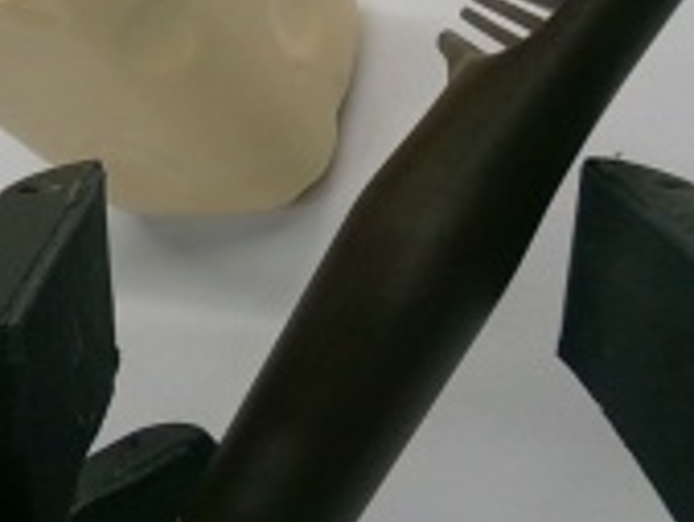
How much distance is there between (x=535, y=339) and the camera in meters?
0.22

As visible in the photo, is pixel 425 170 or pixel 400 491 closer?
pixel 425 170

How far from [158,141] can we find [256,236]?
0.178 feet

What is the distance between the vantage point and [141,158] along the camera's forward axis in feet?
0.78

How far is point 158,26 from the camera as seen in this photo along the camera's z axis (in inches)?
7.60

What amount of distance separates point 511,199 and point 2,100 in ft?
0.55

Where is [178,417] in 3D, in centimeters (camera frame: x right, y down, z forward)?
(-4.9, 4.5, 25.4)

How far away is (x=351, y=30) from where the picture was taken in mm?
271

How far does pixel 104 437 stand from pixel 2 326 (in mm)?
202

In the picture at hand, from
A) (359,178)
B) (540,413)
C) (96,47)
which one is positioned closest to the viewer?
(96,47)

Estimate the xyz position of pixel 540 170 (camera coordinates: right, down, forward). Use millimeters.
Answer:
(18, -8, 85)

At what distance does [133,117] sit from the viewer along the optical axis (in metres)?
0.21

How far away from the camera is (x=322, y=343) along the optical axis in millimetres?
99

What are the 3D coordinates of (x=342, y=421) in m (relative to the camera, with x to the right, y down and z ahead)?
(-0.001, 0.017, 0.098)

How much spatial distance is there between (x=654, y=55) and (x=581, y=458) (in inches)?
4.28

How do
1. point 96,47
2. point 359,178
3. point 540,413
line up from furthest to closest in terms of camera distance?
point 359,178, point 540,413, point 96,47

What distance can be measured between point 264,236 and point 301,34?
63mm

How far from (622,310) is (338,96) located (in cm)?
17.9

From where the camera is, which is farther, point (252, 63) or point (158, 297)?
point (158, 297)

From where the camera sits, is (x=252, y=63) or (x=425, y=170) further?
(x=252, y=63)

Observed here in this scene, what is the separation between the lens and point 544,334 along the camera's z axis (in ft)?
0.73

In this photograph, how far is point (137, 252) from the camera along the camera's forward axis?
11.32 inches

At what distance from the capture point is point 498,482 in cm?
21.1
